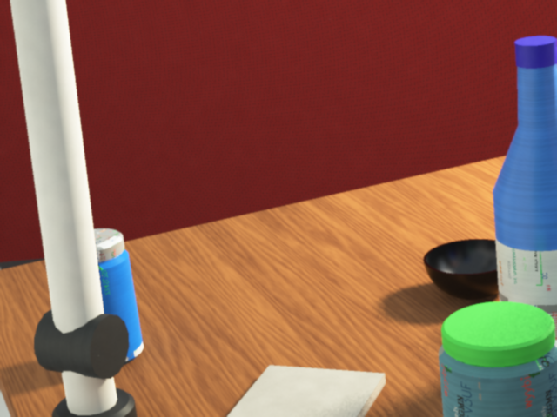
what is distance between point (19, 376) and the bottle at (530, 185)
Answer in meters. Round it.
Estimated: 0.5 m.
does the jar at (499, 361) exceed 0.42 m in distance from the camera
True or false?
True
From where this photo was taken, how far away is the bottle at (530, 185) in meters? Round it.
Its depth is about 1.0 m.
From this vantage point, how far off is the bowl at (464, 262) in meters? Round it.
About 1.3 m from the camera.
which one closer to camera, point (490, 287) or point (263, 117)?
It looks like point (490, 287) is nearer.
What's the distance to point (99, 231) from the camera position in meters? Round it.
1.2 m from the camera.
Which one is farther, camera-wise: point (19, 376) or point (492, 36)?
My answer is point (492, 36).
Depth reading at point (30, 80) in meters? Round it.
It's roughly 1.0 m from the lens.
